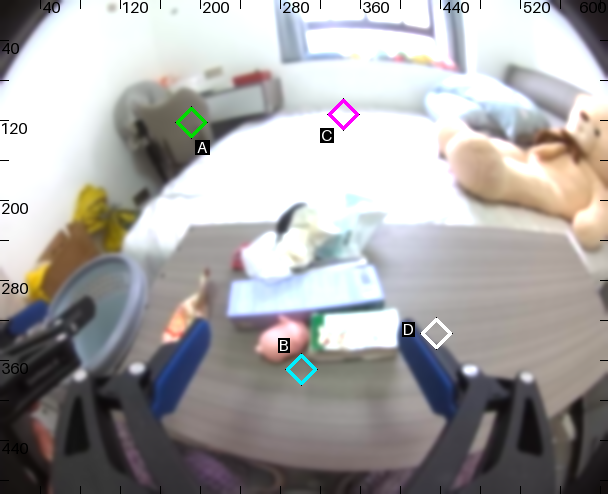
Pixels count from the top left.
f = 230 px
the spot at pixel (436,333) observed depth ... 20.3 cm.
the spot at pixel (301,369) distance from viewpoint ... 19.9 cm.
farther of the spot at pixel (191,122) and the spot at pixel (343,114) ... The spot at pixel (343,114).
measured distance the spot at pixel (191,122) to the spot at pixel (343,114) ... 89.6 cm.
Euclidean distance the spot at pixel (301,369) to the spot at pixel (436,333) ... 14.0 cm.
